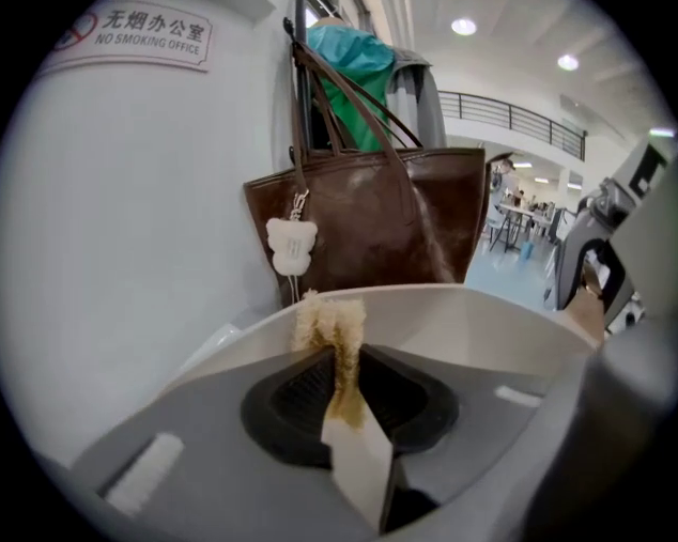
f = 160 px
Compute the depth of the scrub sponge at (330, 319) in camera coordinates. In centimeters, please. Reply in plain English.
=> 10.9 cm, roughly.
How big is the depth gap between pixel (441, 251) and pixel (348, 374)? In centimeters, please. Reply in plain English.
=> Approximately 9.5 cm.
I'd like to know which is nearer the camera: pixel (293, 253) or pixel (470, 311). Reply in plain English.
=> Pixel (470, 311) is closer.
